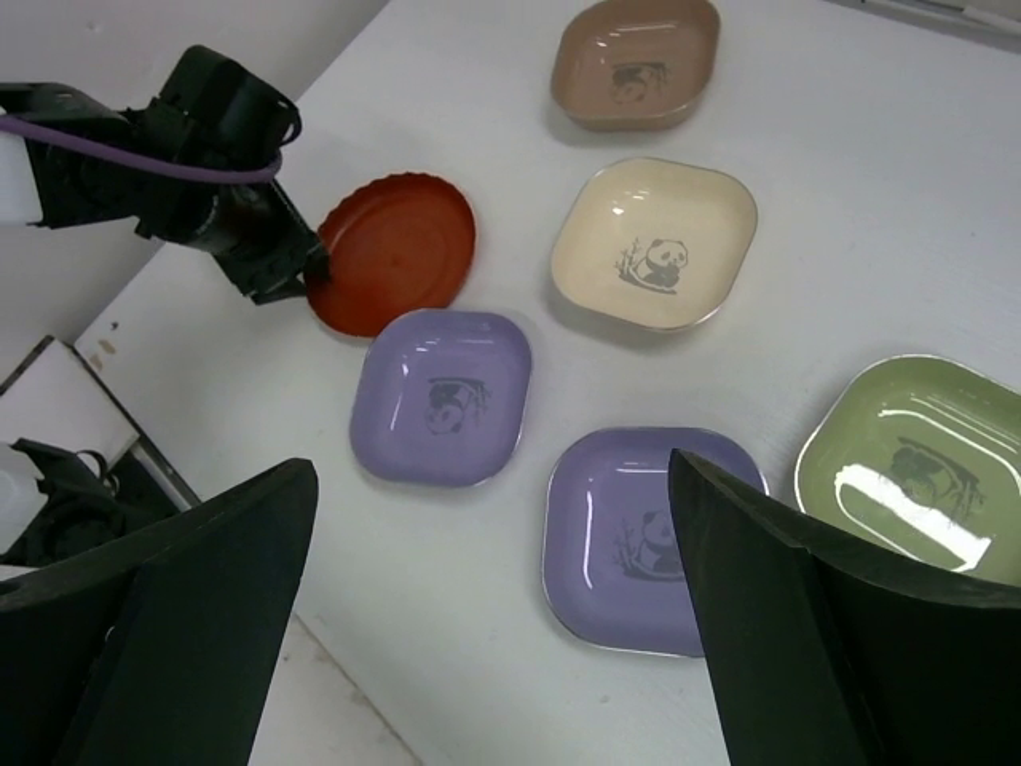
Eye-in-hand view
**Question:** Grasp planning: width of the cream panda plate at pixel 658,232? (Unit: millimetres)
**Answer:** approximately 141 millimeters

**Question:** What's nearer the camera in this picture, the sage green plate at pixel 910,466 or the cream panda plate at pixel 658,232?
**Answer:** the sage green plate

**Question:** how far is it the cream panda plate at pixel 658,232 to the red-orange plate at pixel 399,240
(Unit: millimetres)
**Answer:** approximately 237 millimeters

